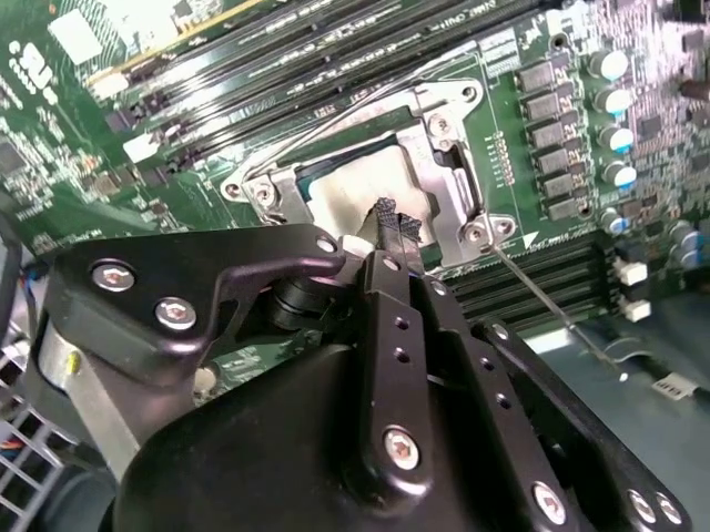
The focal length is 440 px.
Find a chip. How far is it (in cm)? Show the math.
Location: (553, 161)
Edge pixels: (538, 165), (568, 157)
Size in pixels = sqrt((568 - 538)**2 + (165 - 157)**2) = 31 px
Real size ~ 1.1 cm
Depth = focal length * real size / size in pixels = 440 * 1.1 / 31 = 15.6 cm
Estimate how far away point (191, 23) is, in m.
0.141
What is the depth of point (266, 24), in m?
0.139
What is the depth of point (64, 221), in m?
0.180
